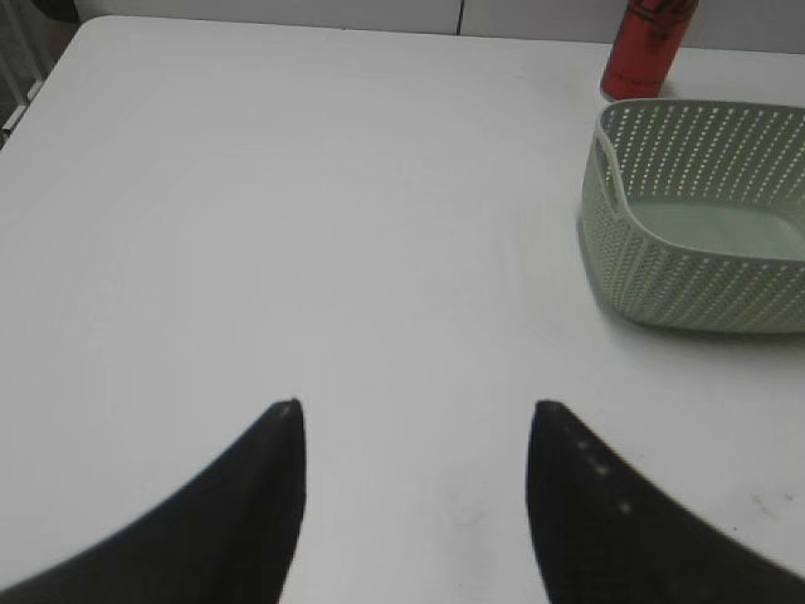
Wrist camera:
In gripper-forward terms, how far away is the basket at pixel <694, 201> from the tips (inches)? Approx. 14.7 in.
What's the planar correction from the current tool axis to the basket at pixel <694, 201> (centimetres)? It's 21.9 cm right and 3.6 cm down.
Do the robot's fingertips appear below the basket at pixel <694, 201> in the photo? Yes.
